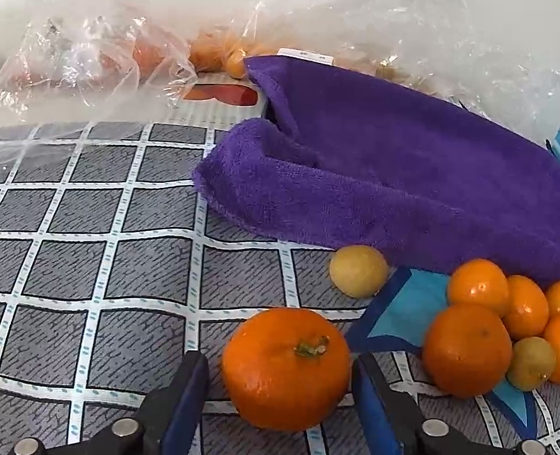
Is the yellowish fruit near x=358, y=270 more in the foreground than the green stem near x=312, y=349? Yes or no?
no
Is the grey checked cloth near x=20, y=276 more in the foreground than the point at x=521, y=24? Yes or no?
yes
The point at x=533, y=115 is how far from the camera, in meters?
0.387
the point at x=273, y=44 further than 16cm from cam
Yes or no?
yes
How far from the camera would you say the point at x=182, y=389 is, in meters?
0.086
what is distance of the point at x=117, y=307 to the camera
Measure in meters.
0.126
